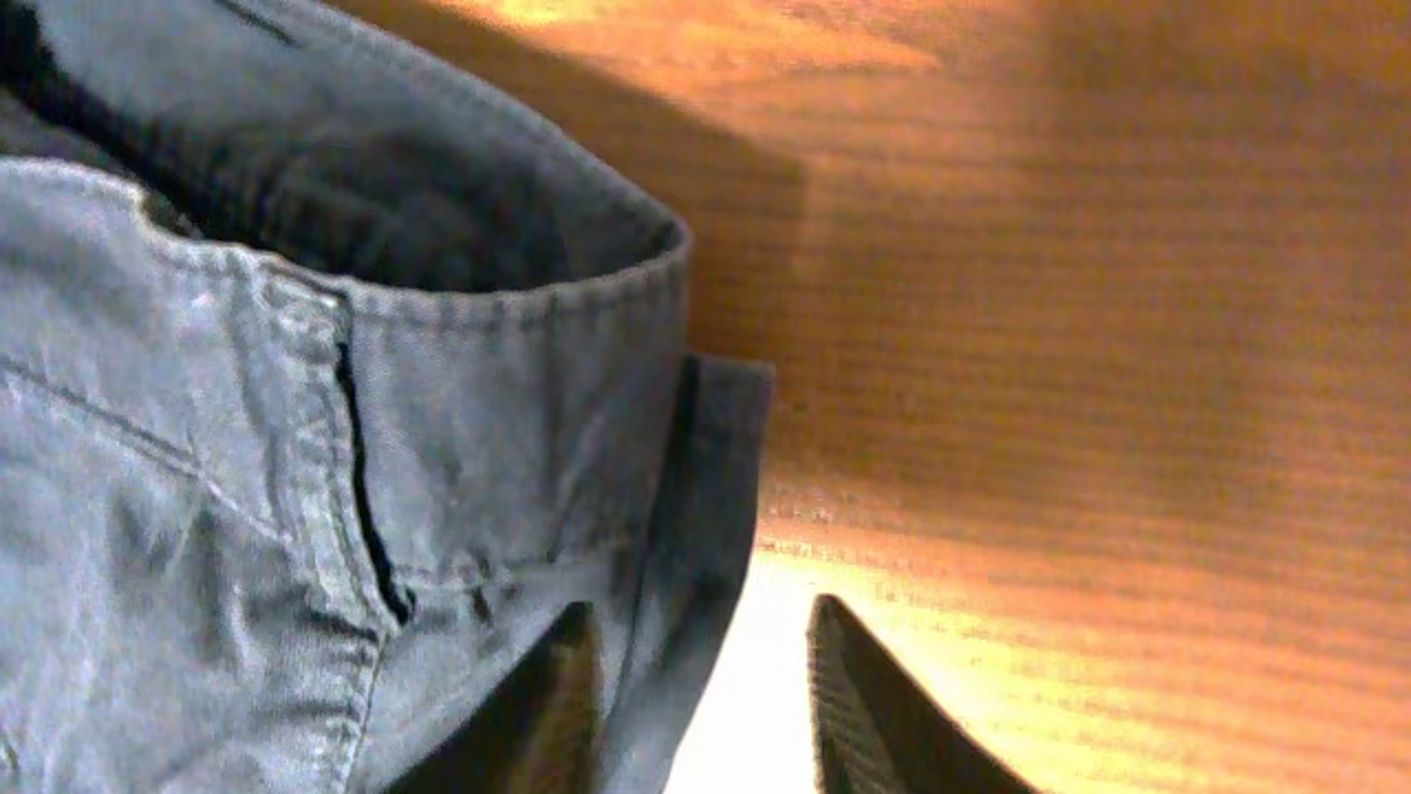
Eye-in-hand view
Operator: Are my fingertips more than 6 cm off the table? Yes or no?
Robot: no
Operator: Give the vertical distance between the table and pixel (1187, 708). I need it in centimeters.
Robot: It's 0.0 cm up.
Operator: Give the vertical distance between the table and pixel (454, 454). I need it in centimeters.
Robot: It's 1.7 cm up.
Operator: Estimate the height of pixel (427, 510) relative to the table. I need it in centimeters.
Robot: Its height is 1.5 cm.
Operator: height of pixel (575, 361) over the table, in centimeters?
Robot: It's 1.8 cm up.
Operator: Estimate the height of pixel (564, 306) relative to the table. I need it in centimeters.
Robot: Its height is 2.0 cm.
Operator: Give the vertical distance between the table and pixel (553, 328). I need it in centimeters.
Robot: Its height is 1.9 cm.
